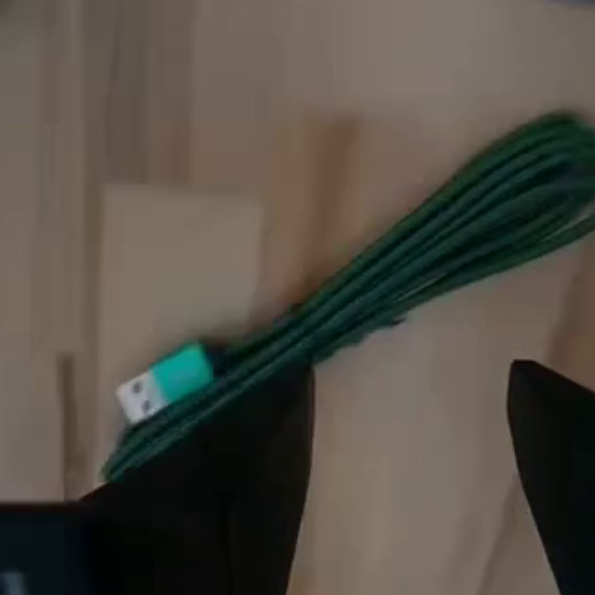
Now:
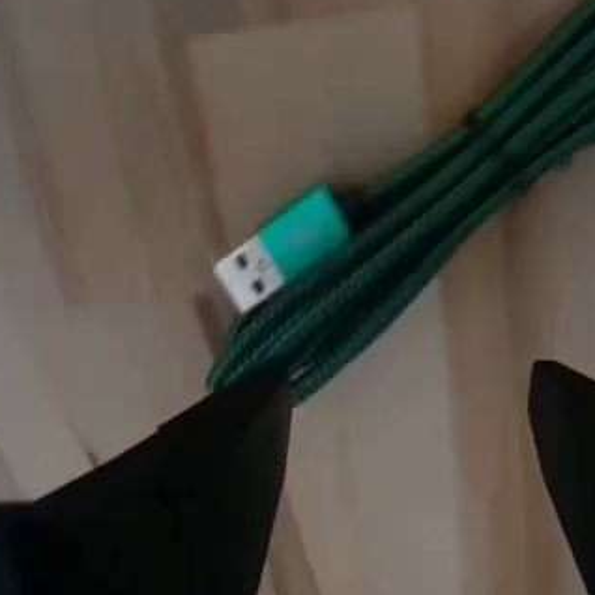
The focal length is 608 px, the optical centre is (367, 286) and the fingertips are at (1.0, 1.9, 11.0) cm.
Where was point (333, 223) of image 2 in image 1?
[203, 367]
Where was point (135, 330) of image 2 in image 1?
[4, 377]
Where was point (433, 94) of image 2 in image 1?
[261, 287]
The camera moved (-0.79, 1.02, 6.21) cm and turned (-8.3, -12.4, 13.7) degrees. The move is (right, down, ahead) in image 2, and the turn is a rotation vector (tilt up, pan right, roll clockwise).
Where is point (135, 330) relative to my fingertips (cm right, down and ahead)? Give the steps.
Same point in image 1: (4, 377)
Lens distortion: too large to triangulate
Depth ≈ 13.6 cm
Right of the camera = (x − centre x) × depth ÷ focal length = (135 − 367) × 13.6 ÷ 608 = -5.2 cm
Down from the camera = (y − centre y) × depth ÷ focal length = (330 − 286) × 13.6 ÷ 608 = 1.0 cm
From the fingertips = (right, down, depth) − fingertips = (-5.2, 1.0, 13.6) − (1.0, 1.9, 11.0) = (-6.2, -0.9, 2.6) cm
Between the fingers? no
